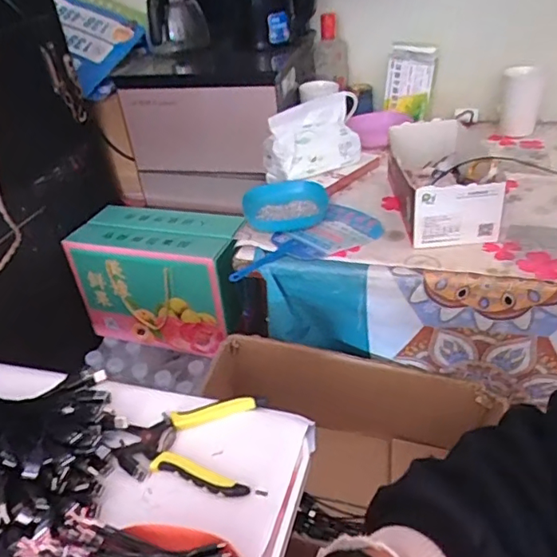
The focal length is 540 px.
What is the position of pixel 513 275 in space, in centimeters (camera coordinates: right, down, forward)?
(30.4, -0.4, 69.7)

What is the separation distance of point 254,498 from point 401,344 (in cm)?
38.2

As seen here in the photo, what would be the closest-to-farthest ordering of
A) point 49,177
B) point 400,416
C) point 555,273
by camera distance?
point 555,273 < point 400,416 < point 49,177

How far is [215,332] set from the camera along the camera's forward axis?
1.02 m

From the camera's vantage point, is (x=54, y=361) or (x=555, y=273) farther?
(x=54, y=361)

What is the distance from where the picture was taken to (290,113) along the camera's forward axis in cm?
91.2

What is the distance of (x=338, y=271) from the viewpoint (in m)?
0.76

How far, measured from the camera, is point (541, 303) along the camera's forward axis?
69.2 centimetres

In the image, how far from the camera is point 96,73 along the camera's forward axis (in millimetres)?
1090

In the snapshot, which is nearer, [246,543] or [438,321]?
[246,543]

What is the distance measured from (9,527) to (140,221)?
693 millimetres

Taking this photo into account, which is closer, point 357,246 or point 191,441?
point 191,441

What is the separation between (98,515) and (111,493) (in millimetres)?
29

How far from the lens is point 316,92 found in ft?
3.46

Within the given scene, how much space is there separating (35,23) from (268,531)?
86.1 centimetres

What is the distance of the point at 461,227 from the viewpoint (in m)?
0.76

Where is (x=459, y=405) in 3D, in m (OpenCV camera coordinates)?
(0.273, 0.193, 0.816)

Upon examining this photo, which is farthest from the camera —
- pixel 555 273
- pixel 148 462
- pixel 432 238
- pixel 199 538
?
pixel 432 238

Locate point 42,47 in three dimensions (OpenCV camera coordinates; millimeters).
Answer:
(-397, -389, 910)

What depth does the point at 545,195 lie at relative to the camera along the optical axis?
0.86 meters

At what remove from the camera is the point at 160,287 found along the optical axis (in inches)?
39.61

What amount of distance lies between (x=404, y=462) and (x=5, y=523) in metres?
0.61

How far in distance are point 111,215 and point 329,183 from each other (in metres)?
0.47
